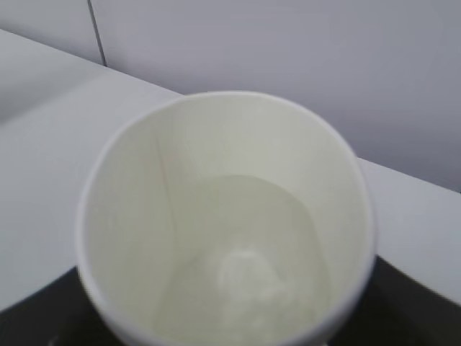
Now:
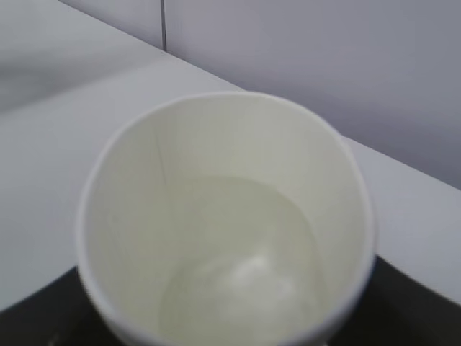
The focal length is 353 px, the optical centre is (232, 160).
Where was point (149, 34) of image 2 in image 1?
[87, 50]
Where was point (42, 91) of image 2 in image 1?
out of view
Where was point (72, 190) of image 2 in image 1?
[22, 226]
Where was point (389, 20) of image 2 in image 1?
[305, 18]
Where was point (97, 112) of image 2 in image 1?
[40, 141]
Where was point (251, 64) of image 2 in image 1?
[189, 70]
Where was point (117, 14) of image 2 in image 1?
[52, 32]
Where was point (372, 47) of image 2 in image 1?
[294, 44]
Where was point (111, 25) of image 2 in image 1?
[48, 44]
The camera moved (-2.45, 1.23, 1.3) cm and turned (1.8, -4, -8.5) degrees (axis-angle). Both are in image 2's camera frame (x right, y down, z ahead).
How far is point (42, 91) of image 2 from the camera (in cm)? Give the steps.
Match in image 1: out of view, so can't triangulate
Depth by eye ~ 34.4 cm
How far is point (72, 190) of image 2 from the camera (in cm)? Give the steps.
Match in image 1: (22, 226)
Lens distortion: small
Corrected for the turn = (22, 226) rotated by (-1.8, 4, 8.5) degrees = (45, 206)
Shift in x = 45 - 72 = -27 px
Pixels from centre = 45 - 232 = -187 px
Depth = (focal length * move right - pixels from centre * move ahead) / shift = (353 * (-2.45) - (-187) * 1.3) / (-27) = (-864.85 - (-243.1)) / (-27) = -621.75 / (-27) = 23.0 cm
